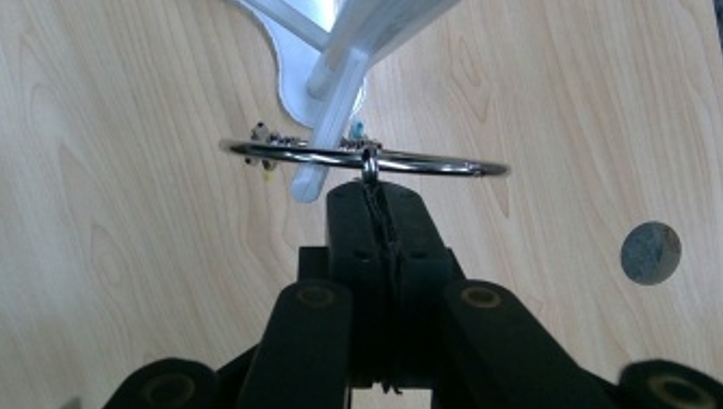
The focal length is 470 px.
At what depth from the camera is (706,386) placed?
60mm

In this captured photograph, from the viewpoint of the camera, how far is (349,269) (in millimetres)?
81

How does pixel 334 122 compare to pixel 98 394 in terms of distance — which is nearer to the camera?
pixel 334 122

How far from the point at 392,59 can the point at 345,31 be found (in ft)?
0.679

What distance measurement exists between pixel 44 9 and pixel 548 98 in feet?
1.130

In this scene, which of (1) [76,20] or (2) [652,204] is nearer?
(1) [76,20]

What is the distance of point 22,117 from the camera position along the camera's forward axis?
28.5 centimetres

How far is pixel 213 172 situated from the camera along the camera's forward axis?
1.021ft

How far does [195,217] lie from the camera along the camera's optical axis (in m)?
0.313

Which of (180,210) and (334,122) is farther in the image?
(180,210)

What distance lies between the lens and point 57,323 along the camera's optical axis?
0.307 meters

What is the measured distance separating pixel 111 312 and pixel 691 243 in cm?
43.5

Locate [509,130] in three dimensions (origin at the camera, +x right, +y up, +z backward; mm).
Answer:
(105, 53, -344)

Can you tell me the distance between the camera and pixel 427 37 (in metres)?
0.323

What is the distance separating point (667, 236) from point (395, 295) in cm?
37.6

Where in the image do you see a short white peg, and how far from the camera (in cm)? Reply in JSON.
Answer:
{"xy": [330, 124], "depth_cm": 11.2}

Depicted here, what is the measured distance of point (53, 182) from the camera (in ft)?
0.965

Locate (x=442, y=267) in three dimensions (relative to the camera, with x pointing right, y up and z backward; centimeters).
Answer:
(1.4, -1.1, -8.1)
